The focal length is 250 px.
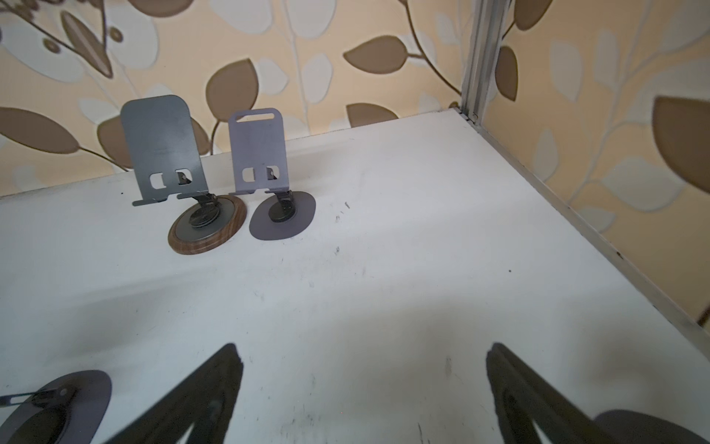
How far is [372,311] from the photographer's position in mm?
214

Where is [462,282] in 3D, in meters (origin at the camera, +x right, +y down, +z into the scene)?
(0.092, 0.053, 0.222)

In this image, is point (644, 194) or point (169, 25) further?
point (169, 25)

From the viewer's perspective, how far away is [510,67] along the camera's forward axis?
39.3cm

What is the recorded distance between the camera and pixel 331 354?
0.641ft

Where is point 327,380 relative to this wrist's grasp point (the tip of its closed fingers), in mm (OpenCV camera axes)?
(-24, 61, 88)

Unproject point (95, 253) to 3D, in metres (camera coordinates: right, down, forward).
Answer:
(-0.332, 0.041, 0.312)

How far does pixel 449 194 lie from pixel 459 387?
0.630ft

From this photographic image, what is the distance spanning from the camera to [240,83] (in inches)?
16.28

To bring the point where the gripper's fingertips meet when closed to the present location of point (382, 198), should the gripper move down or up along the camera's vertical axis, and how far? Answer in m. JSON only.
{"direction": "up", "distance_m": 0.074}

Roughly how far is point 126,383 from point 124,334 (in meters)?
0.049

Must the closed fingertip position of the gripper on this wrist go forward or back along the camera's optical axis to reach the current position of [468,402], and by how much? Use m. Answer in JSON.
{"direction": "forward", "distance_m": 0.069}

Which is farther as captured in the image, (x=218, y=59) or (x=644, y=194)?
(x=218, y=59)

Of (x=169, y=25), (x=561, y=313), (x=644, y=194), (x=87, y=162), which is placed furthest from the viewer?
(x=87, y=162)

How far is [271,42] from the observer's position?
15.30 inches

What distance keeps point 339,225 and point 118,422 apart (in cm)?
22.9

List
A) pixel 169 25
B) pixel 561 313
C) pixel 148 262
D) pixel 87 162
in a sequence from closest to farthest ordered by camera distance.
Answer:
1. pixel 561 313
2. pixel 148 262
3. pixel 169 25
4. pixel 87 162

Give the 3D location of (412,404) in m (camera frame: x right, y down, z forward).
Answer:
(0.036, 0.116, 0.167)

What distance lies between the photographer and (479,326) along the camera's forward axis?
0.638ft

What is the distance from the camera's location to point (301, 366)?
19.2 centimetres

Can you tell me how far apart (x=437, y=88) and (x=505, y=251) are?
34.4 cm

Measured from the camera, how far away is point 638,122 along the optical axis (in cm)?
24.3

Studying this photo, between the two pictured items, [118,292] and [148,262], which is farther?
[148,262]

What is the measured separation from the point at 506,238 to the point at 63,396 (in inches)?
15.64

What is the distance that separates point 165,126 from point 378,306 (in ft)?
0.889

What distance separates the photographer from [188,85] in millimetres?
404

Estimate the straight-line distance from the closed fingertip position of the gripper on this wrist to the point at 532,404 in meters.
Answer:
0.055
